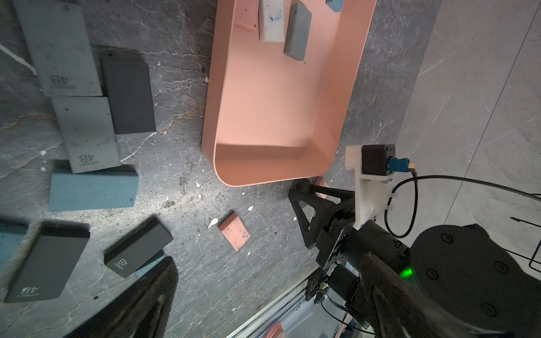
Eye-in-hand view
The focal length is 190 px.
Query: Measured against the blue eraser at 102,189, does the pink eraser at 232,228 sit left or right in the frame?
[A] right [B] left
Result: A
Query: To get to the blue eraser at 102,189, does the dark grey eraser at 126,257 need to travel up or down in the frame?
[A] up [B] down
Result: A
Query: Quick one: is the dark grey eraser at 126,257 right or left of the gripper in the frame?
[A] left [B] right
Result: A
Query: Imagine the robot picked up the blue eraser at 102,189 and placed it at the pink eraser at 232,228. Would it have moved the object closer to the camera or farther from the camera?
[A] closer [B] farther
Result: B
